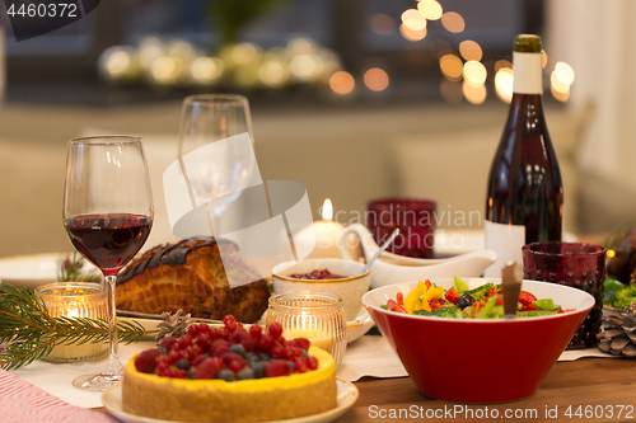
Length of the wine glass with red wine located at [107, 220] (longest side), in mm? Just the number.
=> 259
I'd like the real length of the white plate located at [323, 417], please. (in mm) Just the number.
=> 238
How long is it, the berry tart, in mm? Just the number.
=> 190
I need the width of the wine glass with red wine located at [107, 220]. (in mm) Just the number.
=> 89
